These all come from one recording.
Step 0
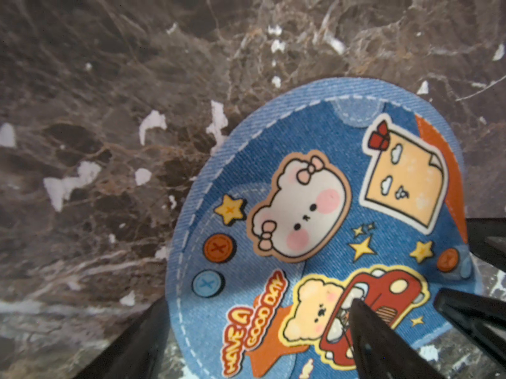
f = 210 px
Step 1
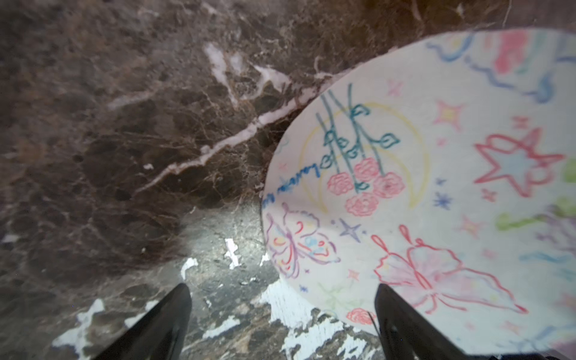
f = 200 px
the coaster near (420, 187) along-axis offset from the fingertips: 0.7 inches
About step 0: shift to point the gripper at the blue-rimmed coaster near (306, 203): 0.8 inches right / 1.5 inches up
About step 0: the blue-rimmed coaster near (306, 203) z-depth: 3.8 inches
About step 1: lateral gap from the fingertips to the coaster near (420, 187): 2.5 inches right
